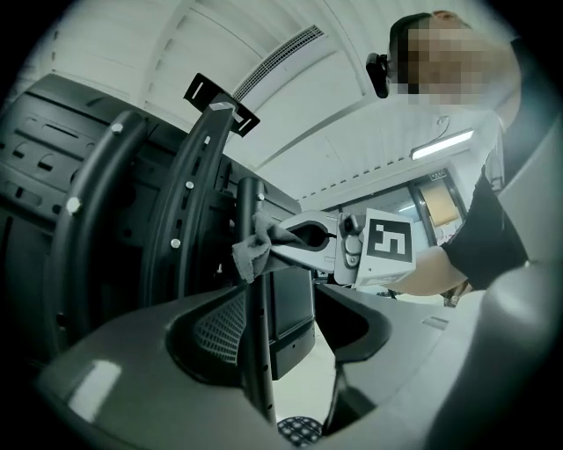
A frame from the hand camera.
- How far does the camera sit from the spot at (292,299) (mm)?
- Approximately 437 mm.
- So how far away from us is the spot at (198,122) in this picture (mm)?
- Depth: 206 mm.
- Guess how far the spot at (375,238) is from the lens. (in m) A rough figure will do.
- The camera is 0.13 m from the spot at (375,238).
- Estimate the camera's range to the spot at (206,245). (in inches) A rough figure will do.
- The depth is 7 in.
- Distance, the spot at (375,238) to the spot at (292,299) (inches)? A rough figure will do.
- About 16 in apart.
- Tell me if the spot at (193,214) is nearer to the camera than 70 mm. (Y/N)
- N
